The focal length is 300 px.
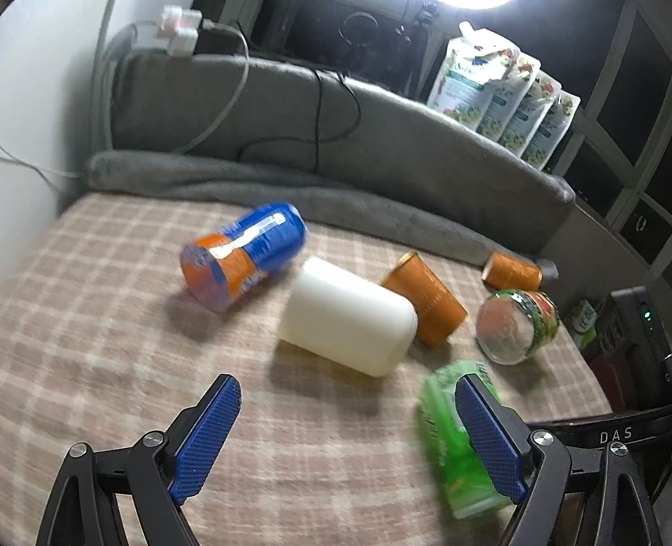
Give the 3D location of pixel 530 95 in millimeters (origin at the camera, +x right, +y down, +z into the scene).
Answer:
(390, -379, 435)

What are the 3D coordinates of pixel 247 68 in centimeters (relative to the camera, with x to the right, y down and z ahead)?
(-11.5, -26.3, 30.4)

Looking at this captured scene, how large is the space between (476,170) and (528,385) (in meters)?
0.323

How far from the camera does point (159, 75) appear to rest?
290 mm

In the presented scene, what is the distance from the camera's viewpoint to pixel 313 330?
0.688 ft

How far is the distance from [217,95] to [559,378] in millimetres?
604

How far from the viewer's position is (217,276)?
0.716 feet

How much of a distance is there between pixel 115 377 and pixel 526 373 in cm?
42.3

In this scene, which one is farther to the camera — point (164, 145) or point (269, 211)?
point (164, 145)

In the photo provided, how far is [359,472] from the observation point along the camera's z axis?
0.568ft

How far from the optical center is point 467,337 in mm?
322

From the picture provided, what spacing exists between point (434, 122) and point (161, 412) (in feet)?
1.480

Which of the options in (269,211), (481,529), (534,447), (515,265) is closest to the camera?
(534,447)

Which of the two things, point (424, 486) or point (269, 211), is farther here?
point (269, 211)

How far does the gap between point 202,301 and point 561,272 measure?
0.722 meters

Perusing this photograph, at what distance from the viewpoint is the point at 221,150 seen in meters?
0.377

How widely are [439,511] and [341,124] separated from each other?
433 mm

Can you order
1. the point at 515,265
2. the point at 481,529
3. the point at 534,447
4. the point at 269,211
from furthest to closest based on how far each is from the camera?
the point at 515,265 → the point at 269,211 → the point at 481,529 → the point at 534,447

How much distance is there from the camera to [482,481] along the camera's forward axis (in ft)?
0.429

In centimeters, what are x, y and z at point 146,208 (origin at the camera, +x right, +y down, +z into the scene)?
(-24.5, -8.7, 32.4)

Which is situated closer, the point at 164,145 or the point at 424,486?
the point at 424,486

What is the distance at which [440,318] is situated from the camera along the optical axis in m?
0.263

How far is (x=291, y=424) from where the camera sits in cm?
18.9
